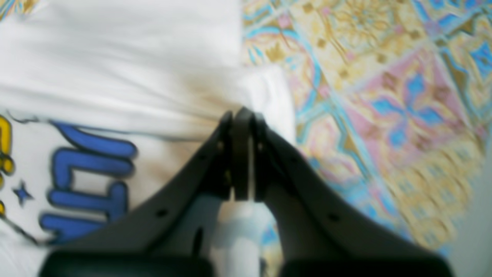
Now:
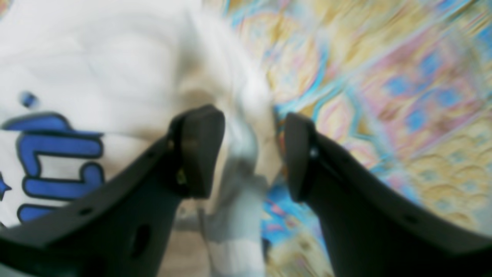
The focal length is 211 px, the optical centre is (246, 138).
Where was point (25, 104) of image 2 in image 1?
moved
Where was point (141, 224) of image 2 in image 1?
on the gripper
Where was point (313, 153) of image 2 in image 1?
on the gripper
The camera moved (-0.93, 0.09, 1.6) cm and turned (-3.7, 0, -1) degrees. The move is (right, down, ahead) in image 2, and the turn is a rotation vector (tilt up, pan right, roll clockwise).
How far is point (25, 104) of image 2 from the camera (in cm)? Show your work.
Same point in image 1: it moved, so can't triangulate
Estimated depth ≈ 16.8 cm
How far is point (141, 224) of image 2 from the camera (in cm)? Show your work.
Same point in image 1: it moves with the camera, so can't triangulate
Estimated depth ≈ 6.8 cm
